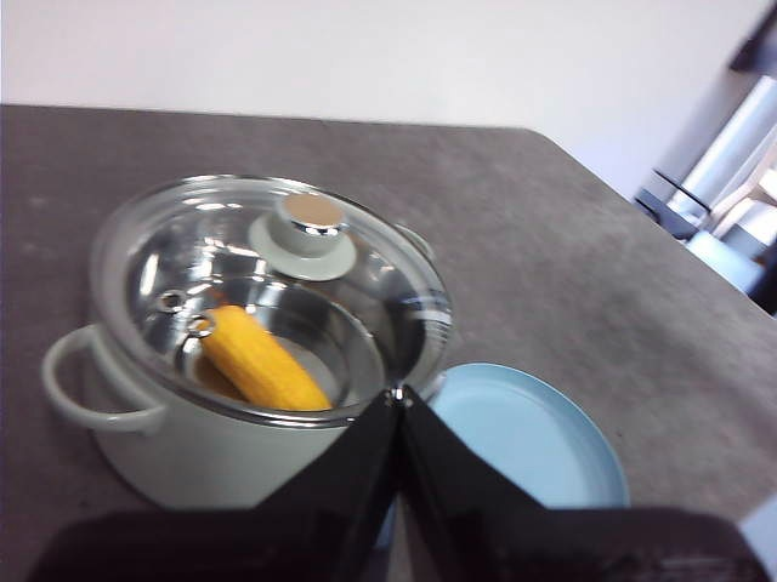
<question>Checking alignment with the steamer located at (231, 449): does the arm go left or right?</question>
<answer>left</answer>
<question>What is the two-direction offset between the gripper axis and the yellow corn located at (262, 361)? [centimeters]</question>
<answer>left 9.2 cm, down 10.5 cm</answer>
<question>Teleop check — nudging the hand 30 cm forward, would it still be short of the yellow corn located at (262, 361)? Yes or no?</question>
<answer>no</answer>
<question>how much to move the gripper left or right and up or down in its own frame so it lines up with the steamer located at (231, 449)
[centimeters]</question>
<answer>left 8.9 cm, down 11.1 cm</answer>
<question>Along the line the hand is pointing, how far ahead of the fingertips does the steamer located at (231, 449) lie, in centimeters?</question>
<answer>around 13.3 cm</answer>
